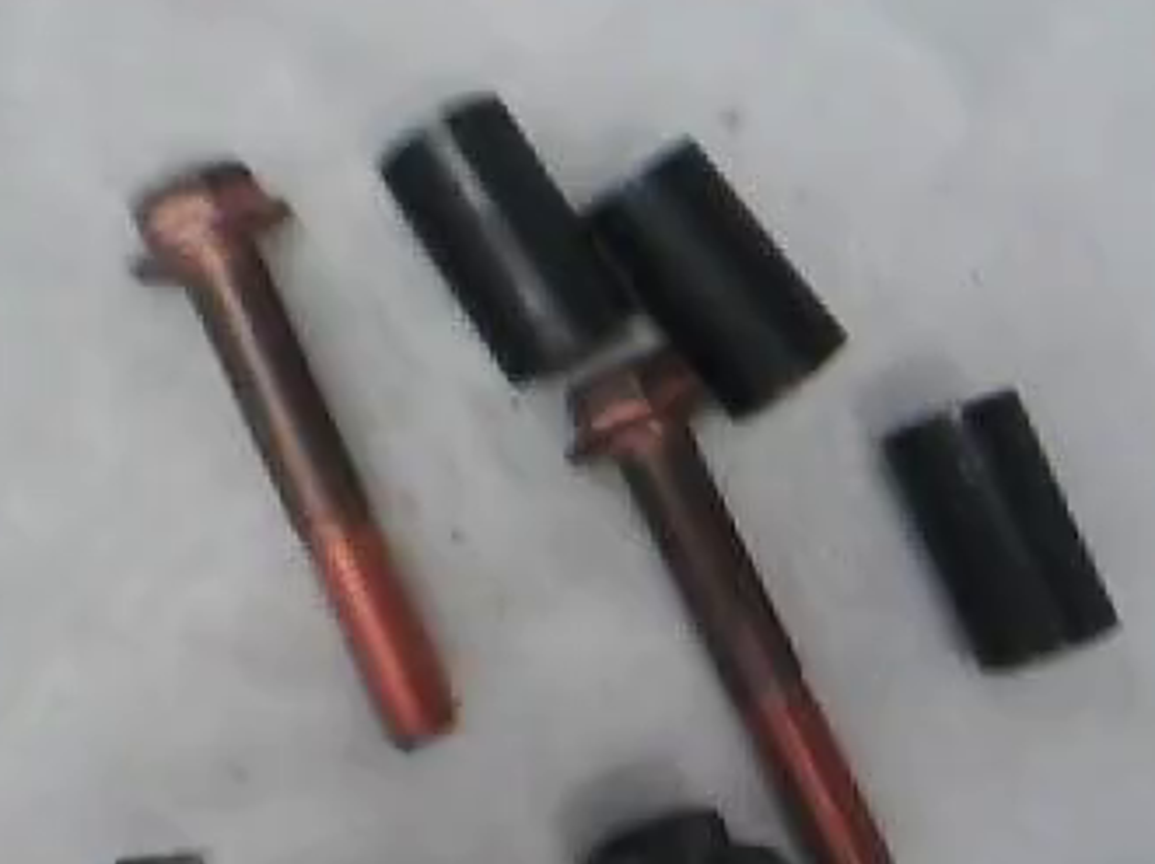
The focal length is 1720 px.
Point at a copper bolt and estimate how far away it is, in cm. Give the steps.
Pixel: (208, 215)
Endpoints: (182, 177), (447, 677)
Span in pixels = √((447 − 182)² + (677 − 177)²) = 566 px
Real span ≈ 6.9 cm
Distance from the camera = focal length × real span / span in pixels = 1720 × 6.9 / 566 = 21.0 cm
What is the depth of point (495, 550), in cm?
21.5
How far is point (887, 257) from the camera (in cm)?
23.6
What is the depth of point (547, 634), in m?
0.215
